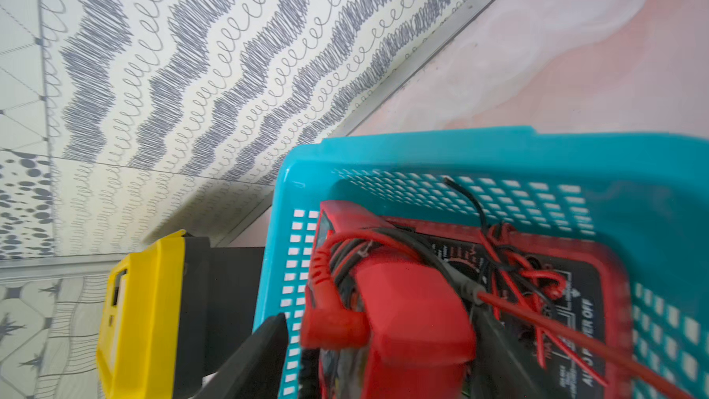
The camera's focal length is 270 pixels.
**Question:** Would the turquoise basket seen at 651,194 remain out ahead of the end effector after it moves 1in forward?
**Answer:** Nope

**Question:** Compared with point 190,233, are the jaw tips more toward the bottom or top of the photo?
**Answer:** Bottom

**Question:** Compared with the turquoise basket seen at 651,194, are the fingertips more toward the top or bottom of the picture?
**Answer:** Bottom

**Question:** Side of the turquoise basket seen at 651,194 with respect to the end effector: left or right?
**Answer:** right

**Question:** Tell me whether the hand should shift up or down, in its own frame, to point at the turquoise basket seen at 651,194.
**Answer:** Up

